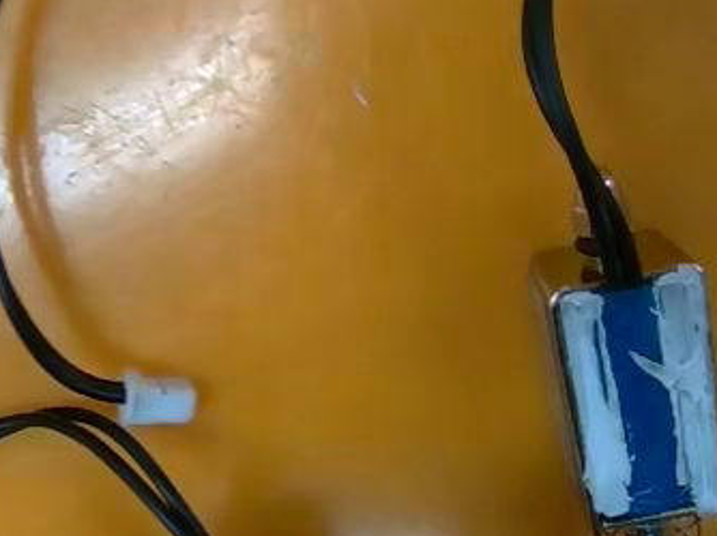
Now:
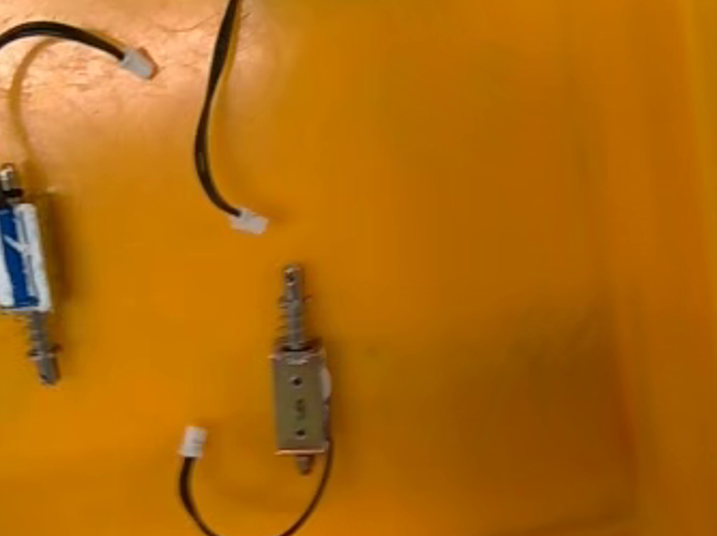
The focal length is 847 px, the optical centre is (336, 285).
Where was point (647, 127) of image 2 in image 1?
out of view
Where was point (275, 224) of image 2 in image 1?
out of view
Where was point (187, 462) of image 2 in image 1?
out of view
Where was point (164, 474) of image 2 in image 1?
out of view
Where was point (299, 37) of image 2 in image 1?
out of view
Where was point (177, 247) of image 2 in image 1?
out of view
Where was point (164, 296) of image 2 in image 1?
out of view
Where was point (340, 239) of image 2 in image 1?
out of view
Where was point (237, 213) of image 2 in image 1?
out of view
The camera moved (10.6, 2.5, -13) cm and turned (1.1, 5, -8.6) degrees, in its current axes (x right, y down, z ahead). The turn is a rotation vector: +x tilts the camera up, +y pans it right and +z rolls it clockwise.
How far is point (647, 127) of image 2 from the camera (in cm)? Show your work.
In image 1: out of view, so can't triangulate
Depth by eye ≈ 18.6 cm
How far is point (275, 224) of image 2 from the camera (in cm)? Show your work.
In image 1: out of view, so can't triangulate
Depth by eye ≈ 23.2 cm
